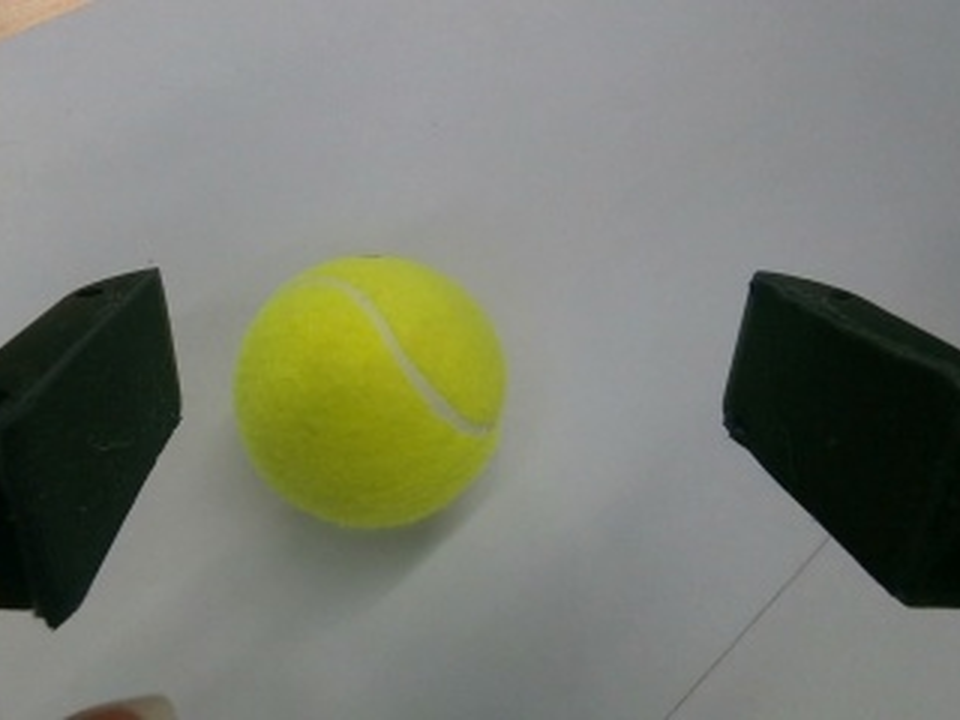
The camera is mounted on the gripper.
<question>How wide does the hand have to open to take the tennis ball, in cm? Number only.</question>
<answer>6.1</answer>
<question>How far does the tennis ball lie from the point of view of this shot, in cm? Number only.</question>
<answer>13.1</answer>
